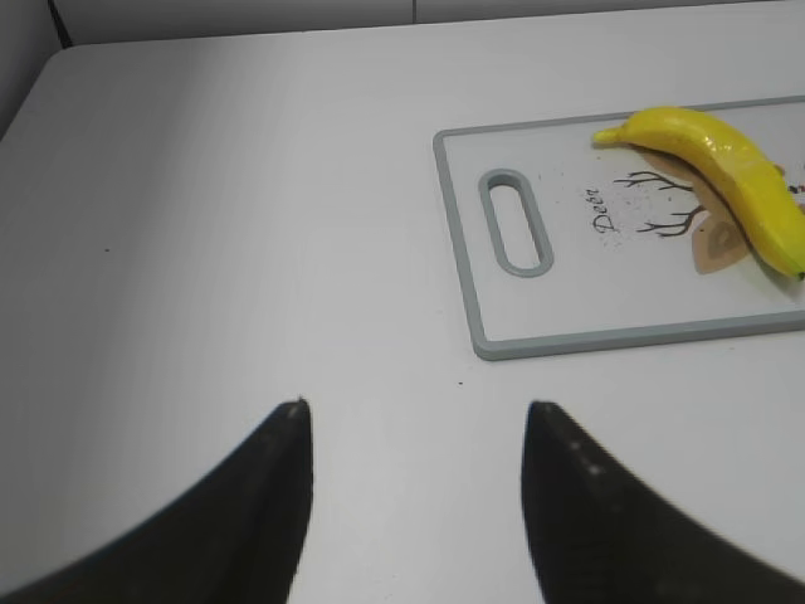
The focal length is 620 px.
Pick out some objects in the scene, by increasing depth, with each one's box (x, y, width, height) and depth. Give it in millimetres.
1. yellow banana: [594, 107, 211, 171]; 425 mm
2. white cutting board: [434, 98, 371, 262]; 428 mm

